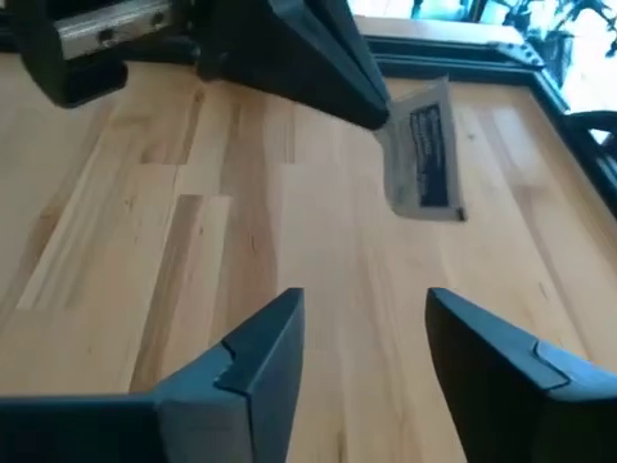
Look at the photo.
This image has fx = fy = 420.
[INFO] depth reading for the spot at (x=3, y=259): 12 in
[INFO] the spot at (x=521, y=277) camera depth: 13 in
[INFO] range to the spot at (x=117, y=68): 7 in
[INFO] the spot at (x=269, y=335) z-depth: 3 in
